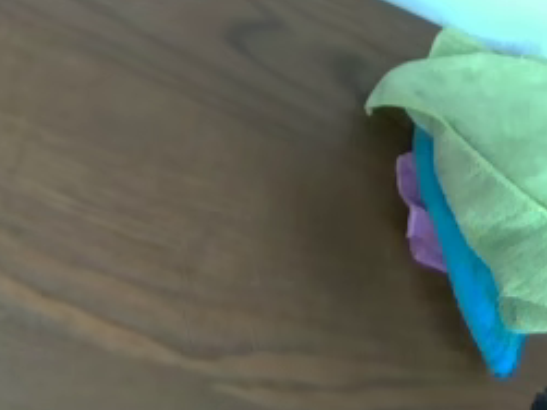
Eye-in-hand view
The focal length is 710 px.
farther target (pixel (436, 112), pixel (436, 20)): Pixel (436, 20).
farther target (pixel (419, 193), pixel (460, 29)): Pixel (460, 29).
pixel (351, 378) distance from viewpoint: 0.505 m.
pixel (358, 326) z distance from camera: 0.518 m.
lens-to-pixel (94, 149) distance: 0.475 m.
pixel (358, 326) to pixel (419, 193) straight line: 0.112 m.
